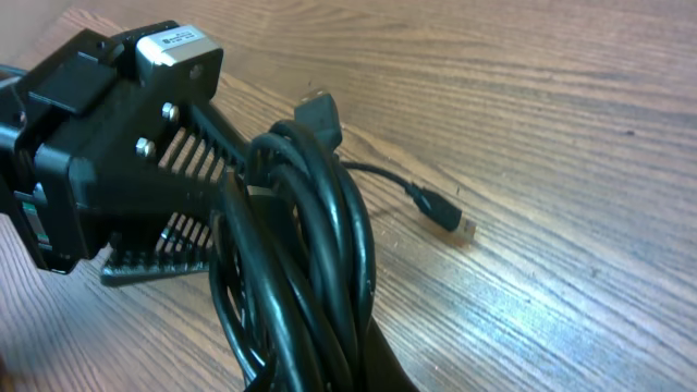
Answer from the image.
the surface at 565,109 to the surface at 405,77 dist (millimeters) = 127
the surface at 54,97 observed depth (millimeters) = 114
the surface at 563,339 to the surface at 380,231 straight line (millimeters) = 125
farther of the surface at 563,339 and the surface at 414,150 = surface at 414,150
